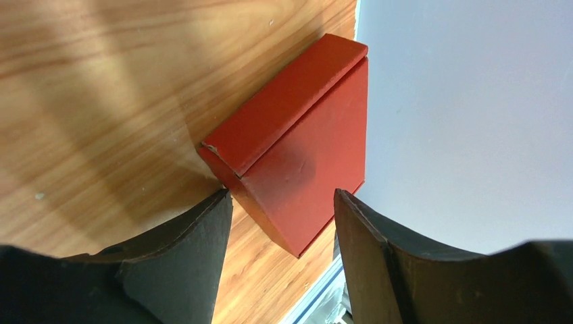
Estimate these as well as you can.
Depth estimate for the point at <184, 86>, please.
10.3 cm

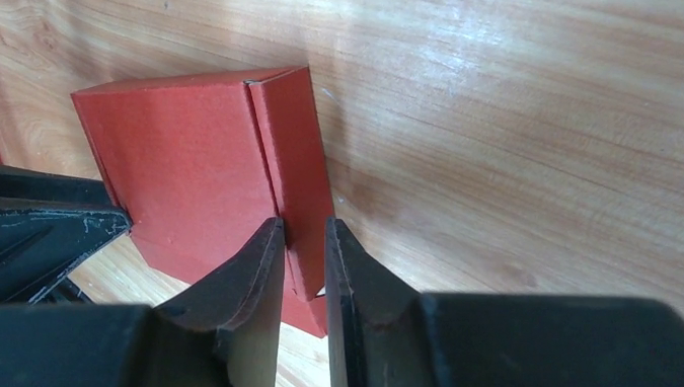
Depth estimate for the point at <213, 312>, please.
7.1 cm

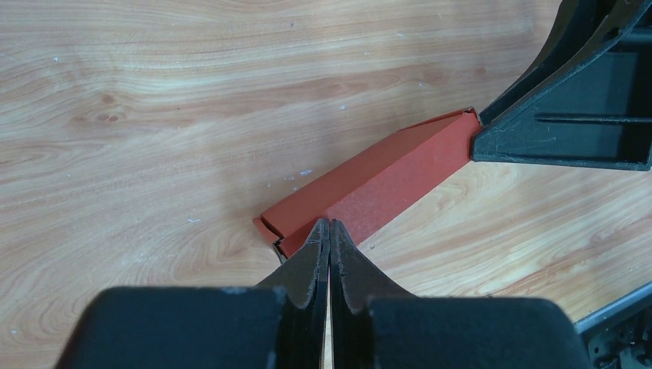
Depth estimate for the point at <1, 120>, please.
17.3 cm

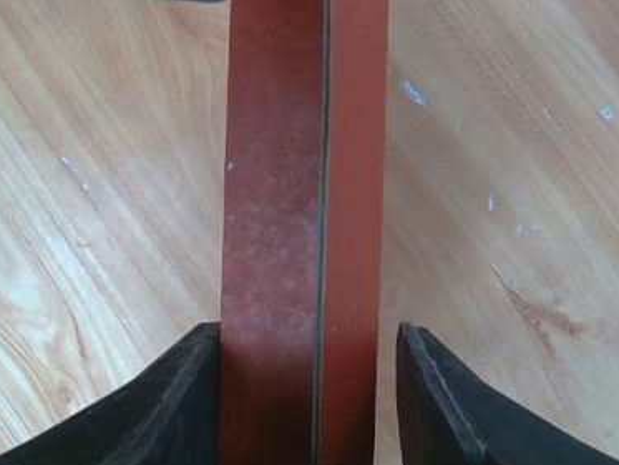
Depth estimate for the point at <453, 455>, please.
8.6 cm

